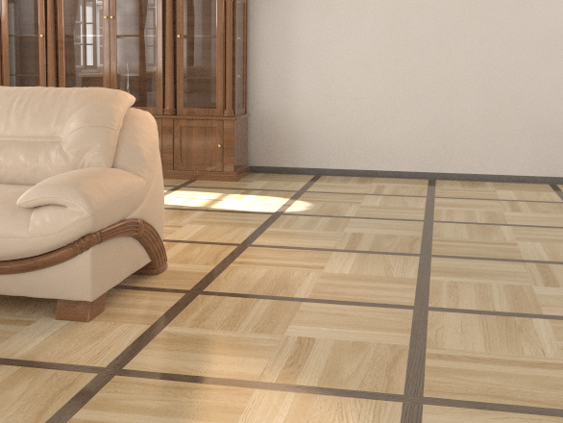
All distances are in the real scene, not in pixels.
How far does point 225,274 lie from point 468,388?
1.65 metres

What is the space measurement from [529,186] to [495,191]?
50cm

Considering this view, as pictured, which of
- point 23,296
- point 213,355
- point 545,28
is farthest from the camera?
point 545,28

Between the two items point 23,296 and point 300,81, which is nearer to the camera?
point 23,296

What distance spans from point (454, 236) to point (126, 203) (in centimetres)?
228

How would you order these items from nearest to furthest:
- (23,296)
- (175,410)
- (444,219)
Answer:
(175,410) < (23,296) < (444,219)

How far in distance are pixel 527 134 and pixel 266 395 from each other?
5.24 meters

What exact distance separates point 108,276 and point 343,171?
14.4ft

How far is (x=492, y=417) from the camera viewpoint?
2.58 m

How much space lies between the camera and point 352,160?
764 centimetres

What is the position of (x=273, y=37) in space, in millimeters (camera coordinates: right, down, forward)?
(-73, -1557, 7575)

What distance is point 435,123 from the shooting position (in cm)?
745

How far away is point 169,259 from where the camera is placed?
176 inches

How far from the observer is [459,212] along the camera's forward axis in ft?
19.4

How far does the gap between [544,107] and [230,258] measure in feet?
12.8

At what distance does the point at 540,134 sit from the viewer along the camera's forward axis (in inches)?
288

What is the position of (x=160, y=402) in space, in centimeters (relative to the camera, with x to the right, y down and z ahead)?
(-37, 58, 263)

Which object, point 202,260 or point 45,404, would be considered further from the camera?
point 202,260

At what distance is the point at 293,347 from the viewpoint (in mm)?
3149

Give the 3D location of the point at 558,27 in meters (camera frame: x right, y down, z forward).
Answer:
(2.31, -1.54, 7.13)

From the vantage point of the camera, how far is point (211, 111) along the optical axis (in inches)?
284

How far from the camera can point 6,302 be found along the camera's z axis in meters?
3.64

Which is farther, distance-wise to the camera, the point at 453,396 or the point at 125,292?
the point at 125,292
